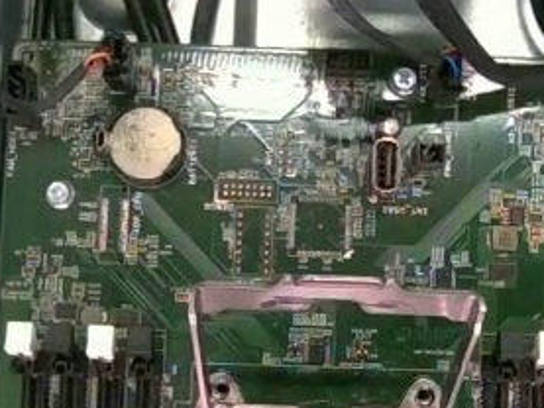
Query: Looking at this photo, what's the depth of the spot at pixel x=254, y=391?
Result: 8.3 in
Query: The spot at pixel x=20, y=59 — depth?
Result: 8.9 in
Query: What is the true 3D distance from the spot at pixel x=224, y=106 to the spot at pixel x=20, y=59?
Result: 2.3 in
